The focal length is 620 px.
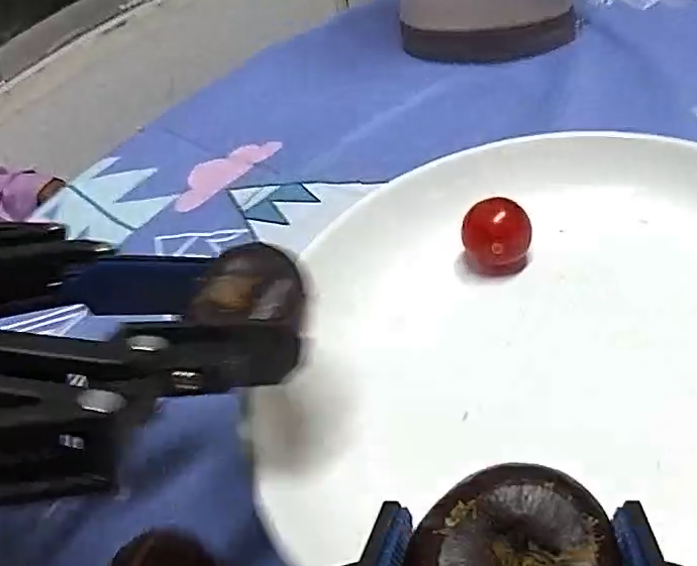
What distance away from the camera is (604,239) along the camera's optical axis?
266 mm

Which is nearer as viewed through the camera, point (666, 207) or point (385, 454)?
point (385, 454)

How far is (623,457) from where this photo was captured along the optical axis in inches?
7.27

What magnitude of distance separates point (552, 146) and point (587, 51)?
23.1 cm

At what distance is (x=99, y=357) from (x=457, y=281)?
0.175 metres

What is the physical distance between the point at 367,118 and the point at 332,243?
0.199 meters

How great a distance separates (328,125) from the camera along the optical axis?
446 millimetres

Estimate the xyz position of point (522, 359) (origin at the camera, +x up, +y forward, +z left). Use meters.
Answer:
(-0.029, 0.227, -0.066)

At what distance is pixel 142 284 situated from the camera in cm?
19.1

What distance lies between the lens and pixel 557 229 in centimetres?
27.7

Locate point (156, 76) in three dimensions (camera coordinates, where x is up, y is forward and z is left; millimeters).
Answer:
(477, 1340, 463)

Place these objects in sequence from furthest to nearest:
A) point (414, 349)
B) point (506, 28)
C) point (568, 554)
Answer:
1. point (506, 28)
2. point (414, 349)
3. point (568, 554)

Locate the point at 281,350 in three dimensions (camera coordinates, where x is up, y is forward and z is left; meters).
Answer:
(-0.018, 0.169, 0.019)

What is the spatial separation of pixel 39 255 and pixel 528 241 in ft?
0.622

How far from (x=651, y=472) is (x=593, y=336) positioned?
0.065 meters

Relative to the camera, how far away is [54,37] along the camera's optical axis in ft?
4.006

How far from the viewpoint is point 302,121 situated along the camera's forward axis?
46.5cm

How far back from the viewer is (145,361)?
0.135 m

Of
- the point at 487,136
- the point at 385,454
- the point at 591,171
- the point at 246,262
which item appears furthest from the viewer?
the point at 487,136

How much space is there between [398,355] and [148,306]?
101 millimetres

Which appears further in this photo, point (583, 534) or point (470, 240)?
point (470, 240)

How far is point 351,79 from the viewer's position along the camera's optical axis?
51.3cm
